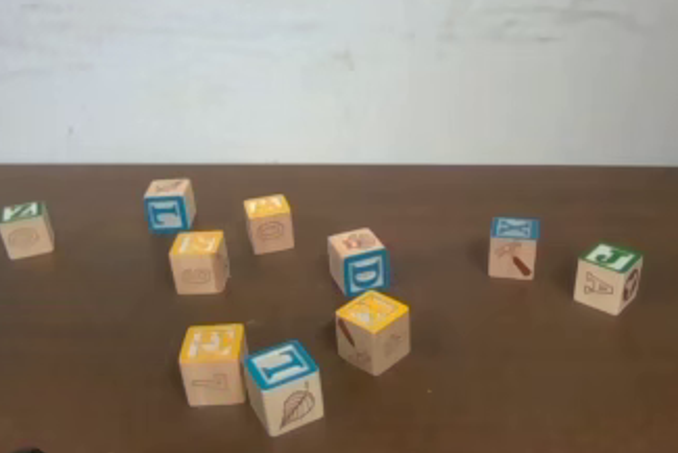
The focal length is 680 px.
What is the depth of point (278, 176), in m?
0.616
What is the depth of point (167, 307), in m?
0.437
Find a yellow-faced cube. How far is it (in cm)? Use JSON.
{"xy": [372, 320], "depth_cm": 36.8}
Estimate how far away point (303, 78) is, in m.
0.600
